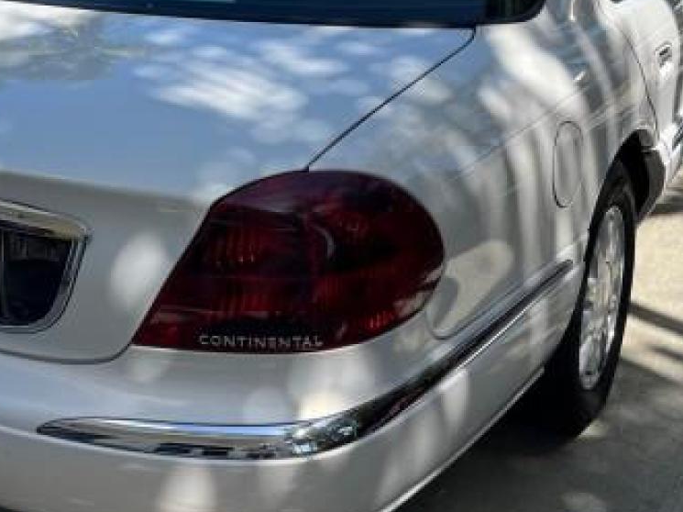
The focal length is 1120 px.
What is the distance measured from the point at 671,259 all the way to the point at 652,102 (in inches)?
44.4

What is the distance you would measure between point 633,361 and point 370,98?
5.70 ft

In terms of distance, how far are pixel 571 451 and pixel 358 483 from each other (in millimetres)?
1234

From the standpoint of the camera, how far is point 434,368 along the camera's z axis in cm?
217

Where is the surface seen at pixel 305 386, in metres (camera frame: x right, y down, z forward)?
(-0.06, 0.23, 1.99)

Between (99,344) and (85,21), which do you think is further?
(85,21)

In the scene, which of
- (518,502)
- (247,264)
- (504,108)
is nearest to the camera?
(247,264)

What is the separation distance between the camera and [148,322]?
6.58 feet

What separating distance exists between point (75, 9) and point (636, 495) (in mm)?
1920

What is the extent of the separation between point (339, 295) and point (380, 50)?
712 millimetres

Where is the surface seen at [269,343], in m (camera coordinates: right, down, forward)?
(-0.13, 0.15, 1.99)

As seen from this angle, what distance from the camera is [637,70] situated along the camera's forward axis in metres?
3.14

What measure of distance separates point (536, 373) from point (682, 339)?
1224 mm

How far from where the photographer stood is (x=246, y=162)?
1.99 metres

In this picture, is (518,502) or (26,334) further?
(518,502)

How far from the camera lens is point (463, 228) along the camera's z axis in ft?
7.21

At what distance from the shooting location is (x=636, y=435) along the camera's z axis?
3220 millimetres

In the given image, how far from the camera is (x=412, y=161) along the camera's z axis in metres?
2.11

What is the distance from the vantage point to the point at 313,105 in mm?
2182

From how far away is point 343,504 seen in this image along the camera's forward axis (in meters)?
2.07

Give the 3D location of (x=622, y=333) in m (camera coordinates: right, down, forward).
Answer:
(0.82, 0.22, 3.44)

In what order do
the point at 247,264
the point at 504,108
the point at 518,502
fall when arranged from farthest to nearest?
the point at 518,502 > the point at 504,108 > the point at 247,264

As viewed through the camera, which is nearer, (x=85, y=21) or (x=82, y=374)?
(x=82, y=374)
